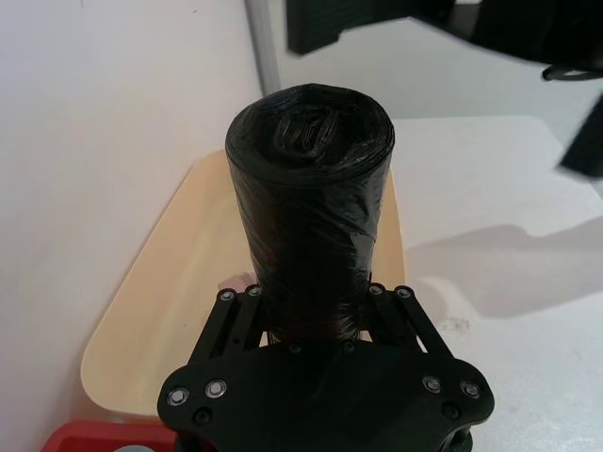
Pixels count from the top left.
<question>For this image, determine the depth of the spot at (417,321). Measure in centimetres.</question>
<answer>Maybe 14.1 cm.</answer>
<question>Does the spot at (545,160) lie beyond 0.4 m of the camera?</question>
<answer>yes</answer>
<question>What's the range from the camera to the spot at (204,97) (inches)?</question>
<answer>The camera is 20.1 in from the spot at (204,97).</answer>
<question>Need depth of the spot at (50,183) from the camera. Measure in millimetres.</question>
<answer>Maybe 270 mm.</answer>
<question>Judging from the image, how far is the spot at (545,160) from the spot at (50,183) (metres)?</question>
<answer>About 0.621 m.</answer>
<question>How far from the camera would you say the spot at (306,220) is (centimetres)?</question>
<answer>The depth is 9.9 cm.</answer>
